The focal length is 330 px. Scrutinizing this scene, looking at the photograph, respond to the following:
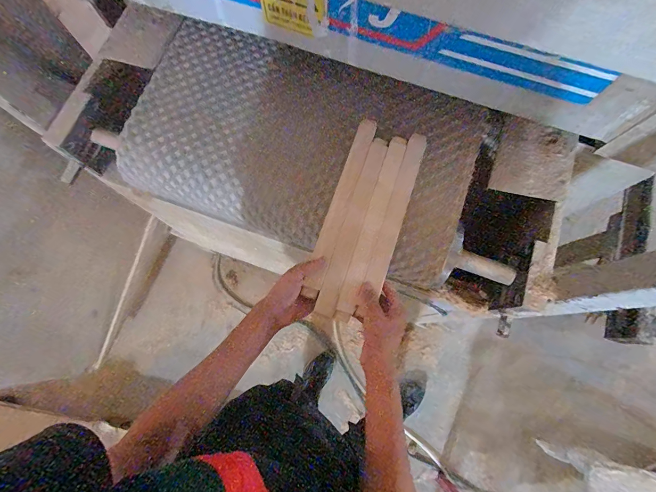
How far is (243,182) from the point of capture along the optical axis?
583 millimetres

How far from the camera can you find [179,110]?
61.7 cm

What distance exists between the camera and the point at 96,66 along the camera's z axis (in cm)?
67.3

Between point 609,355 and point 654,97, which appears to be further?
point 609,355

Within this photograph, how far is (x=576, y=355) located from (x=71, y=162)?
1.747 m

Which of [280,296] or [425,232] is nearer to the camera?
[280,296]

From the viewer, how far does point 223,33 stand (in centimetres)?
65.8

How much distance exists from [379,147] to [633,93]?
0.338m

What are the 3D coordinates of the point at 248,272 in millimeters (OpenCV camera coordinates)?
(-388, 132, 1614)

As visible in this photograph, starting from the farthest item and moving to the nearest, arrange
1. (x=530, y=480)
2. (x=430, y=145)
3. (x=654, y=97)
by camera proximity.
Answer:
(x=530, y=480)
(x=430, y=145)
(x=654, y=97)

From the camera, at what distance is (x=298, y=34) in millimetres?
525

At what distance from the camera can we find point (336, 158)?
0.585m

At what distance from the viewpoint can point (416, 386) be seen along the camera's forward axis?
4.345 ft

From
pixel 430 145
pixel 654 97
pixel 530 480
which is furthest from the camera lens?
pixel 530 480

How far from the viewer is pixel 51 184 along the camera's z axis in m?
0.779

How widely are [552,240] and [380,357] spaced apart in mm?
970

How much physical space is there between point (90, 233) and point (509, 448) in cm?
165.7

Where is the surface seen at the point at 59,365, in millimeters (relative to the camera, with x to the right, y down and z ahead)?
(-878, 389, 1074)

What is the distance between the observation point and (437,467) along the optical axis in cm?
126.4

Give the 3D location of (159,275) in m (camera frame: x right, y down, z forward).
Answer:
(-0.762, 0.131, 1.487)

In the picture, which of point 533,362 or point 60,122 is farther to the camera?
point 533,362

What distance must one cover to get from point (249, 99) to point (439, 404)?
4.315 ft

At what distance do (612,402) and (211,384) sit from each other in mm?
1613
